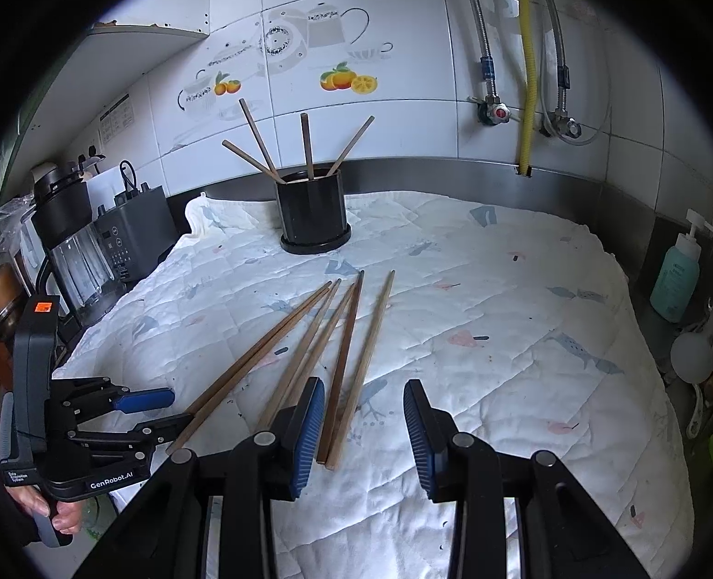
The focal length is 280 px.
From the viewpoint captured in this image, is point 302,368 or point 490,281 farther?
point 490,281

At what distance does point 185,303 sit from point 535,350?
419 mm

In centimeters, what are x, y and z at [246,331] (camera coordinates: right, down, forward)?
(-11.6, 4.3, 27.9)

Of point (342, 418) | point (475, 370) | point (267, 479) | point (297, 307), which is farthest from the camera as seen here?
point (297, 307)

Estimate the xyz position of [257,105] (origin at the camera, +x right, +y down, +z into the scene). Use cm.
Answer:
(-19.2, -36.3, 44.0)

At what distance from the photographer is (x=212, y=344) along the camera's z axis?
26.6 cm

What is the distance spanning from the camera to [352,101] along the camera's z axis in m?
0.420

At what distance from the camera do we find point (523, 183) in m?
0.414

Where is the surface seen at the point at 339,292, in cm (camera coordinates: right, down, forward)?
(-1.9, 0.3, 32.0)

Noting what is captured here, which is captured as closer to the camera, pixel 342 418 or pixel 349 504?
pixel 349 504

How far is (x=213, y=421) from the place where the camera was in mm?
187

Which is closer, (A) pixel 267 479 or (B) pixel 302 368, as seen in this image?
(A) pixel 267 479

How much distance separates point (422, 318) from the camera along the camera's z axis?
268mm

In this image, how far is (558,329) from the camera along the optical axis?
0.741 feet

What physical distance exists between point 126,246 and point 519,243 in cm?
69.6

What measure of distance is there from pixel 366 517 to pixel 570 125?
0.539 metres

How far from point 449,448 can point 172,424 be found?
203 mm

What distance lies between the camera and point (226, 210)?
538 millimetres

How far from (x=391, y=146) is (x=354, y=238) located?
188 mm

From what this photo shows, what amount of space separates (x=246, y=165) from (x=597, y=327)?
2.116 feet

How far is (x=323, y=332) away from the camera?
0.262 metres

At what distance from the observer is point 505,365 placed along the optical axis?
0.203 m

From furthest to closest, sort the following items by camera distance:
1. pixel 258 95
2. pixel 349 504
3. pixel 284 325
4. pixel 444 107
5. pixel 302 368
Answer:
pixel 258 95 → pixel 444 107 → pixel 284 325 → pixel 302 368 → pixel 349 504
